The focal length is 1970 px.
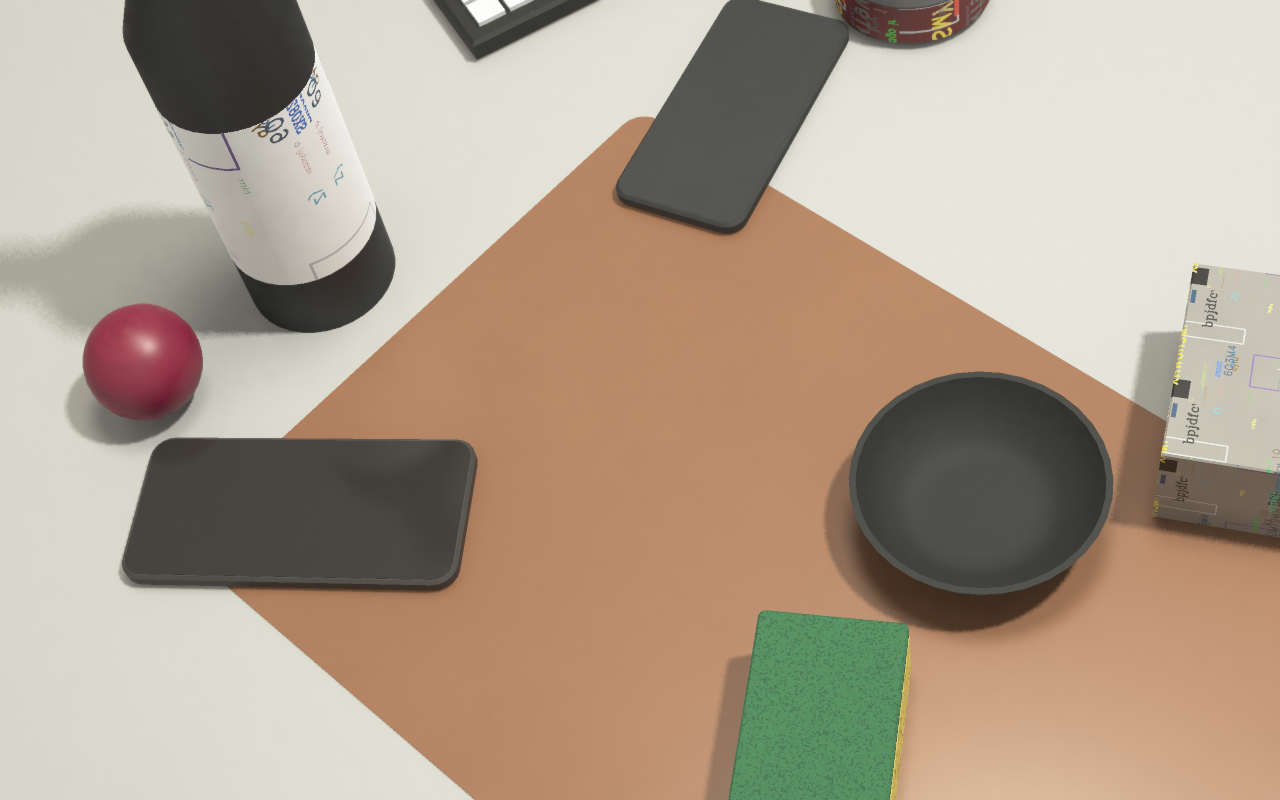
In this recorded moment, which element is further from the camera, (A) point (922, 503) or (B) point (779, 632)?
(A) point (922, 503)

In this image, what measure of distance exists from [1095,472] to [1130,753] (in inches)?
4.85

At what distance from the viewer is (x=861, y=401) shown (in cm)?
92.0

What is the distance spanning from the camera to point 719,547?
887mm

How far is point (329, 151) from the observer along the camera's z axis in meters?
0.909

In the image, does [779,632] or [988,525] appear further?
[988,525]

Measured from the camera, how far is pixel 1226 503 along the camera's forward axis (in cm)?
84.0

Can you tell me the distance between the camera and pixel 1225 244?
942mm

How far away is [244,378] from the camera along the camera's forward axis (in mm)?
979

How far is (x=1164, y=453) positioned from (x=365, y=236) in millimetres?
392

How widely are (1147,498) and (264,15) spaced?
0.437 metres

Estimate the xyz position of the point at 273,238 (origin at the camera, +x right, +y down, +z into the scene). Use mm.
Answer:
(-172, -76, 927)

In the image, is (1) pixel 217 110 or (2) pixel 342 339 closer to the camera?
(1) pixel 217 110

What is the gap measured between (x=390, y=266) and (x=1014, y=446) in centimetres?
32.6

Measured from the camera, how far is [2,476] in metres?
0.966

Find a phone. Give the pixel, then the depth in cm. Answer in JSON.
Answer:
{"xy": [733, 115], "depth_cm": 101.9}

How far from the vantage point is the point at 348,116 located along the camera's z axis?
106.9cm

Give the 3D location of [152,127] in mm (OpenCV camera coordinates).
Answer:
(-268, -150, 1085)
